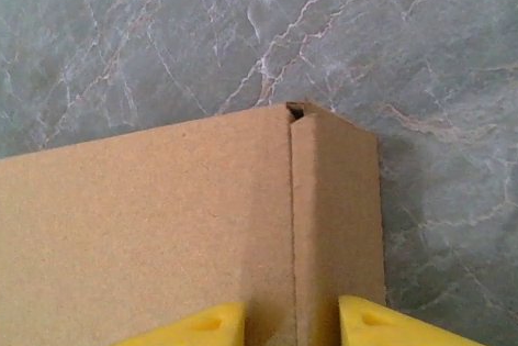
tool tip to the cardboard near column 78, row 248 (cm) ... 7.1
